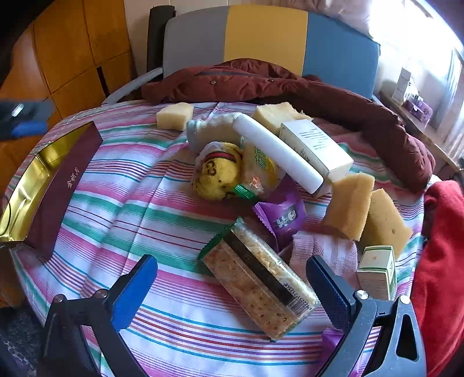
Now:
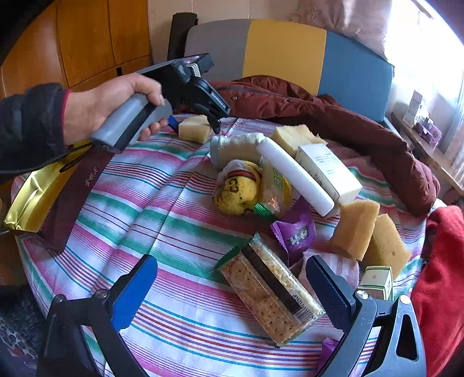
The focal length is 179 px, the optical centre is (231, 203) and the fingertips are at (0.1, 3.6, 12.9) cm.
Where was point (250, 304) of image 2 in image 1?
[238, 296]
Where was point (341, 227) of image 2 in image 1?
[333, 206]
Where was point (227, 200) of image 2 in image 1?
[205, 185]
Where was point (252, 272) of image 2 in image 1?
[236, 260]
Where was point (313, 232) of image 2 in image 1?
[303, 212]
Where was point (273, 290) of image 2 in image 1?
[261, 280]
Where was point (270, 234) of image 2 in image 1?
[254, 217]
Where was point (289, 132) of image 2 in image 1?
[271, 110]
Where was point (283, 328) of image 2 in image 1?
[276, 320]
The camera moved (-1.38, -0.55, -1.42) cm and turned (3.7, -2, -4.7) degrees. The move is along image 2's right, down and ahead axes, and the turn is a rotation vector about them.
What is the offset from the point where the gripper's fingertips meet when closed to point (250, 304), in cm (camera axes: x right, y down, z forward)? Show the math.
Match in image 1: (238, 296)
Lens distortion: too large to triangulate
Depth ≈ 14.2 cm
Right of the camera ≈ 1.8 cm
Down from the camera ≈ 9.2 cm
From the fingertips = (right, down, depth) - fingertips = (1.8, 9.2, 14.2) - (0.1, 3.6, 12.9) = (1.7, 5.6, 1.3) cm
Between the fingers? no
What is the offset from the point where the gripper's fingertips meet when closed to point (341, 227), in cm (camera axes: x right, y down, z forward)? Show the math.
Match in image 1: (333, 206)
Lens distortion: too large to triangulate
Depth ≈ 16.0 cm
Right of the camera ≈ 11.5 cm
Down from the camera ≈ 2.5 cm
From the fingertips = (right, down, depth) - fingertips = (11.5, 2.5, 16.0) - (0.1, 3.6, 12.9) = (11.4, -1.1, 3.1) cm
Between the fingers? no
